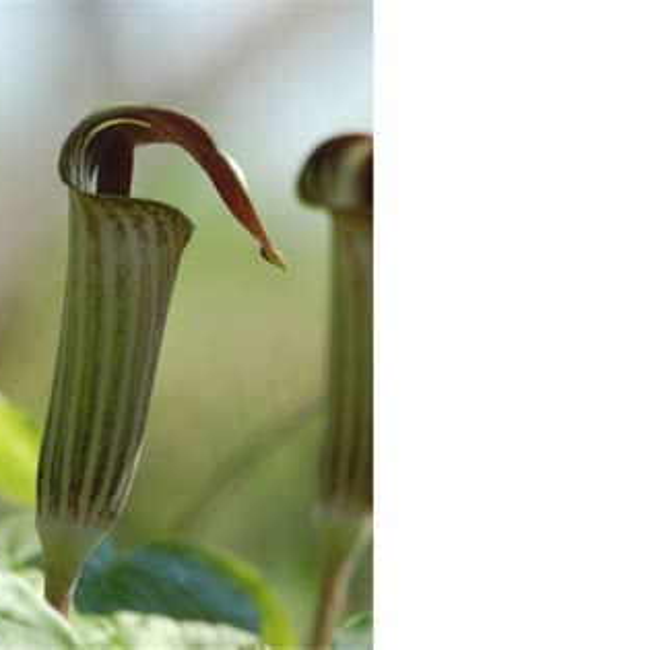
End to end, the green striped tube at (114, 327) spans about 9.4 cm.
